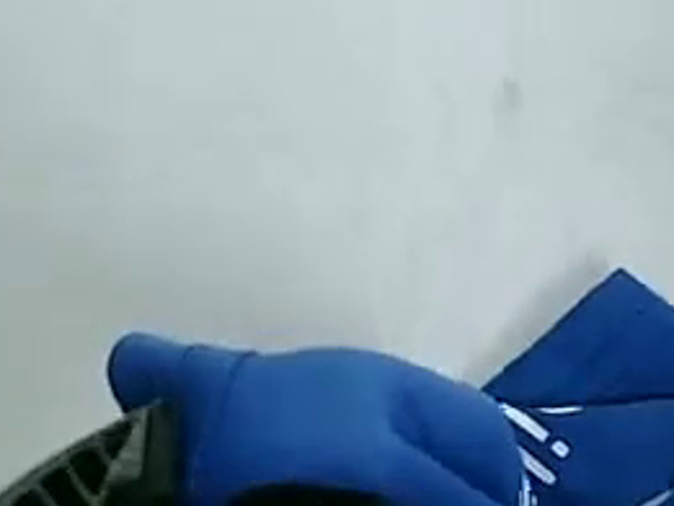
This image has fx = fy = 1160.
Query: Compare the depth of the surface at (259, 120) and the surface at (628, 277). Which is farther?
Result: surface at (259, 120)
Query: What's the distance from my viewpoint to the surface at (120, 163)? [inches]
Result: 12.2
Query: What depth does the camera see the surface at (34, 104) at? [inches]
Result: 12.7
Query: How far does the surface at (145, 295) lie from the point of view of this shot? [inches]
Result: 11.7
Query: Compute the depth of the surface at (210, 303) in camera coordinates. [inches]
Result: 11.5
Query: depth from camera for the surface at (380, 313)
[inches]
Result: 10.9
